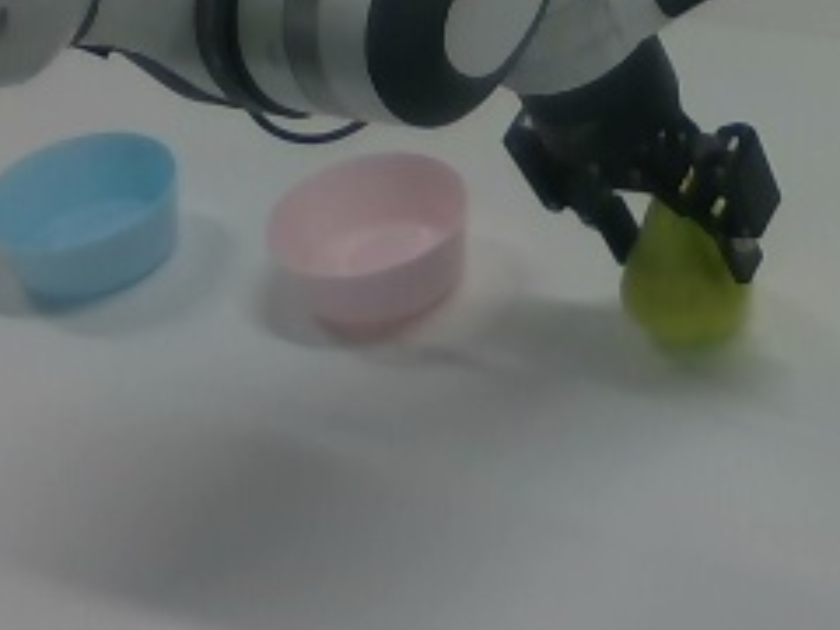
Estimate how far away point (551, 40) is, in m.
0.969
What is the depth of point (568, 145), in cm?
102.8
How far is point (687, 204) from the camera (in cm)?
106.3
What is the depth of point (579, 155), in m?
1.032
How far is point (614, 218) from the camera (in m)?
1.137
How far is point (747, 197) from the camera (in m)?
1.045
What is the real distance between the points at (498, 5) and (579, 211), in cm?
25.5
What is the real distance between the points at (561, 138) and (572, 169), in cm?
11.0
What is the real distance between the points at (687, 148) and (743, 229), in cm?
5.3
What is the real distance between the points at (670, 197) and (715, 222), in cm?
2.8
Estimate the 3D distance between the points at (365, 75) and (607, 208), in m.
0.290
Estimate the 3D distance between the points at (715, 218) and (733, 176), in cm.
4.3
